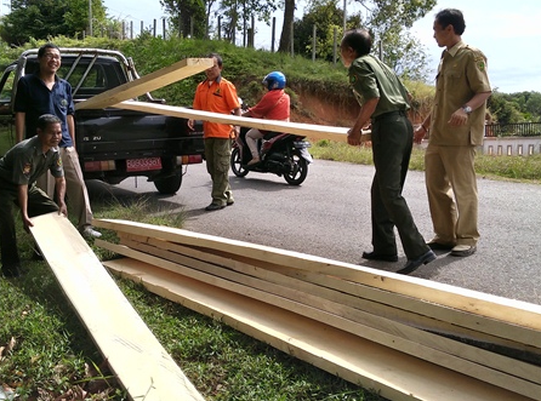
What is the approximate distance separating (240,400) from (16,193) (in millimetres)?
3135

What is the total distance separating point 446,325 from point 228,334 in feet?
4.40

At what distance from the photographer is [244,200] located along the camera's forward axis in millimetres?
8568

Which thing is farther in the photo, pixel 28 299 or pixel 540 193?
pixel 540 193

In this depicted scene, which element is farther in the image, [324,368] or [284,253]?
[284,253]

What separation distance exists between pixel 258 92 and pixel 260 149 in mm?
16392

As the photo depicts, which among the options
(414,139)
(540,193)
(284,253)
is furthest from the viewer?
(540,193)

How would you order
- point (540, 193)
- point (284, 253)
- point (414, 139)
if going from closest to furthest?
point (284, 253) → point (414, 139) → point (540, 193)

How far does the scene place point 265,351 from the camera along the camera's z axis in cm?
379

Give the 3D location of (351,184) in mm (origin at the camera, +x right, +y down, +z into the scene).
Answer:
(1249, -243, 10003)

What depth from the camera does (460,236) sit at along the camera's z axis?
18.2ft

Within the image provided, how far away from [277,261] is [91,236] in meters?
2.64

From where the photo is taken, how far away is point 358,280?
386 centimetres

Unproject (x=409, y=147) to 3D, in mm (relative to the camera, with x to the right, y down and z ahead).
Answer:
(1087, -417, 5065)

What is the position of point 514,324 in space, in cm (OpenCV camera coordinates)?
(117, 59, 310)

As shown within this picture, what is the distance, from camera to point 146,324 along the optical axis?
407cm

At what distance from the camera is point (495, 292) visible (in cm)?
463

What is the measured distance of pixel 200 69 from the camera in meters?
5.79

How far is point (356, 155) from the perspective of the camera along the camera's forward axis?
46.7ft

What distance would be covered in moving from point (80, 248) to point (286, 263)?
5.72 feet

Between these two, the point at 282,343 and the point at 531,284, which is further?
the point at 531,284

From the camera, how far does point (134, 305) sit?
4539 mm

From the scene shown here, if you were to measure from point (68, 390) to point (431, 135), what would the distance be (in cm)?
354
